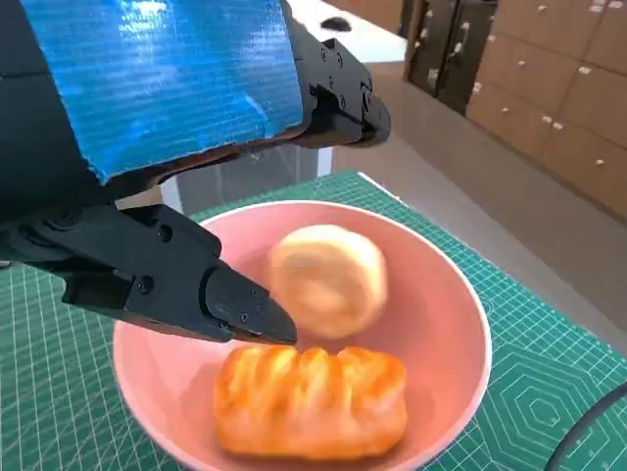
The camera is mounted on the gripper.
Give me the range from the camera to the pastry at (x=311, y=402). In centimetres, please.
19 cm
Give me the range from the camera to point (x=326, y=27). In centimetres, please.
101 cm
Give me the range from the camera to point (x=435, y=43). In centimetres, please.
271 cm
Give me the range from the camera to point (x=39, y=356). In centimetres, please.
28 cm
Give me the range from the camera to point (x=552, y=26). In centimetres, please.
187 cm
Give me the range from the camera to point (x=424, y=73). In centimetres, please.
288 cm
